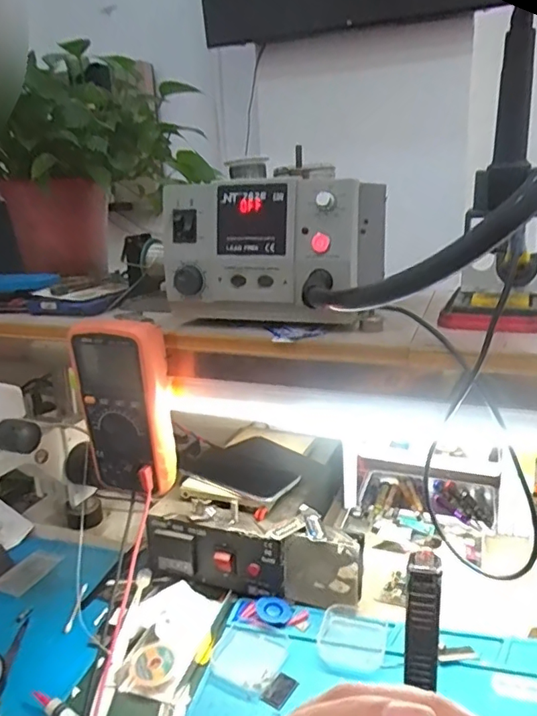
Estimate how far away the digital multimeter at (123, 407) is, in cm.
54.7
